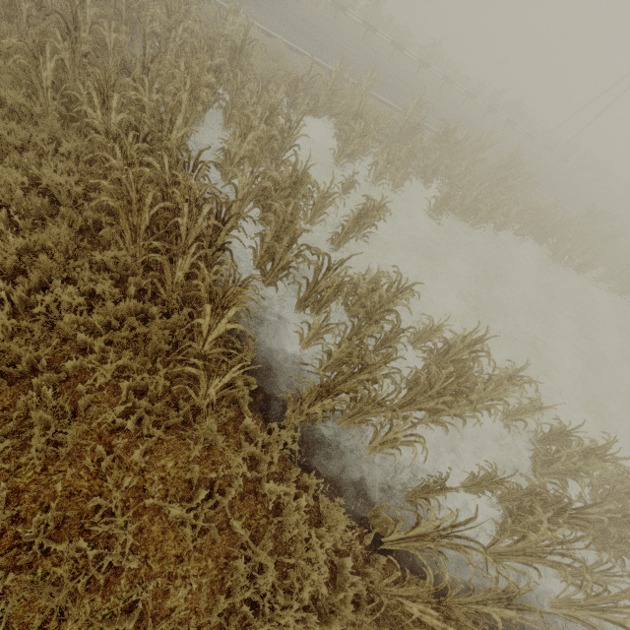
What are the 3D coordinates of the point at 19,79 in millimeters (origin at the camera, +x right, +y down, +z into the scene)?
(-5653, -4505, 6020)

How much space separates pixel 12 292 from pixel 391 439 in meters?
5.65

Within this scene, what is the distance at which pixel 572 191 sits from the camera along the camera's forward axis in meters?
22.1

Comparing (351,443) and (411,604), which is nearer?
(411,604)

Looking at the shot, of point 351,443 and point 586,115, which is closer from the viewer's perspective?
point 351,443

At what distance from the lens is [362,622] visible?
4.14m

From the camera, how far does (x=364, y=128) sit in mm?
10109

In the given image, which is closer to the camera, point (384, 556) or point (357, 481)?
point (384, 556)

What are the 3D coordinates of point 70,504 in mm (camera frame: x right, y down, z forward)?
(-2729, 2114, 3514)

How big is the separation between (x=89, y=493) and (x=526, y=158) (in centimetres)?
2705

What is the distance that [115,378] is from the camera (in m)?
4.34

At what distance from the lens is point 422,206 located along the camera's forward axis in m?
12.8

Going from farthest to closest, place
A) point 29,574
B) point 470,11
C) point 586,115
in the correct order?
point 586,115
point 470,11
point 29,574

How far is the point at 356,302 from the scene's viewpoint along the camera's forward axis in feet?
22.1

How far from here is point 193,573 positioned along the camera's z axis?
3.58m

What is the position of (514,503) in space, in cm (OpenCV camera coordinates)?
(374, 353, 591)

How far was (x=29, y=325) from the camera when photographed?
13.5 feet

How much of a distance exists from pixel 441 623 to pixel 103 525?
12.6 feet

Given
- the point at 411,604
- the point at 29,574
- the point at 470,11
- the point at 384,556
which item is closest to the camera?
the point at 29,574

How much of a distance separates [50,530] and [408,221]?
1180 cm

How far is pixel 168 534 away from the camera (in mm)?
3750
